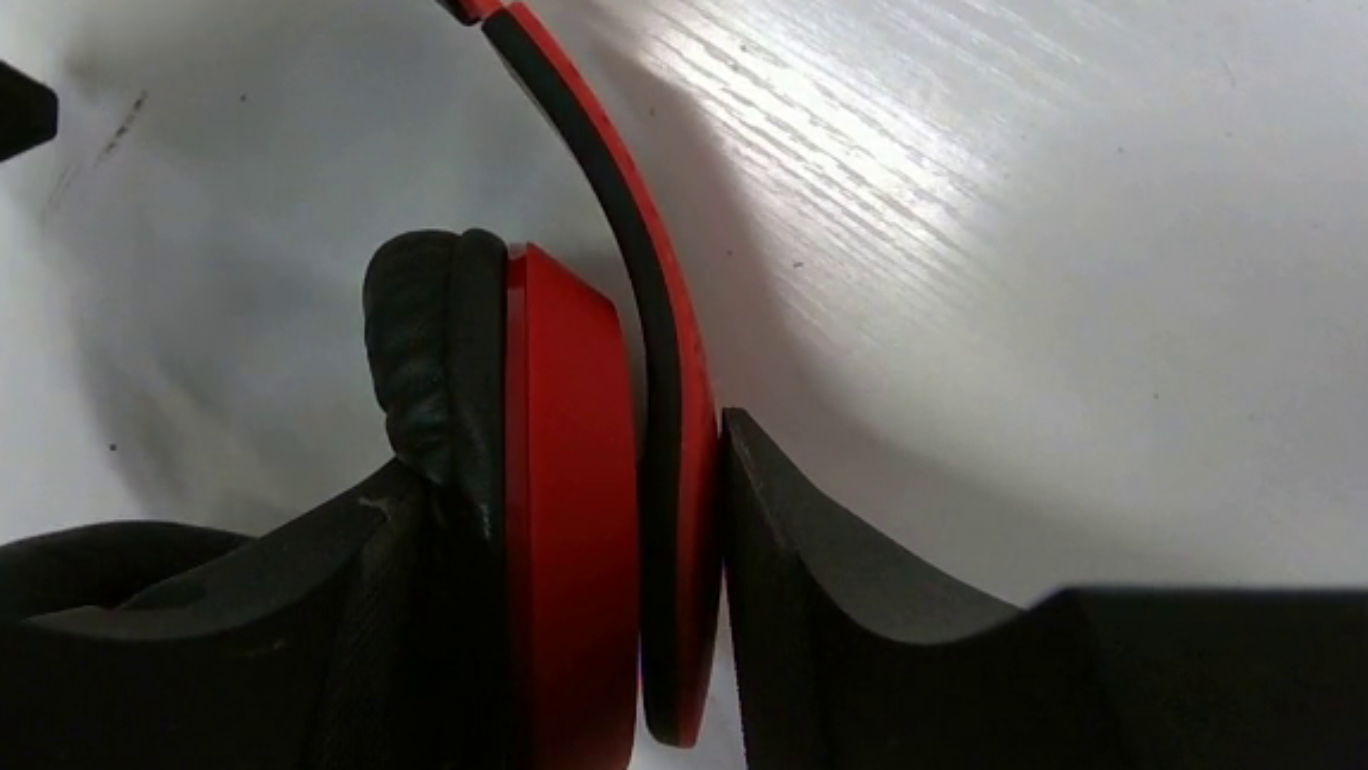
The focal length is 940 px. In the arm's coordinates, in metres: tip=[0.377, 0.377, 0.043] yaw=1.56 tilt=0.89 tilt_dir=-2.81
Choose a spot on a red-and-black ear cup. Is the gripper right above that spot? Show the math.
Red-and-black ear cup: at (434, 287)
Where the gripper would land: (668, 405)
Gap right in the picture ≈ -0.009 m
Gap up in the picture ≈ 0.023 m
Picture right, in the arm's axes = (cos(yaw), sin(yaw)) = (cos(1.56), sin(1.56)) = (0.011, 1.000)
Picture up, in the arm's axes = (-sin(yaw), cos(yaw)) = (-1.000, 0.011)
Move = gap right * picture right + gap up * picture up = -0.009 * (0.011, 1.000) + 0.023 * (-1.000, 0.011) = (-0.023, -0.009) m
Goal = tip + move = (0.377, 0.377) + (-0.023, -0.009) = (0.354, 0.368) m
Distance to move = sqrt((-0.023)^2 + (-0.009)^2) = 0.025 m
Lined up (within 0.02 m)? 0.025 >= 0.02, so no
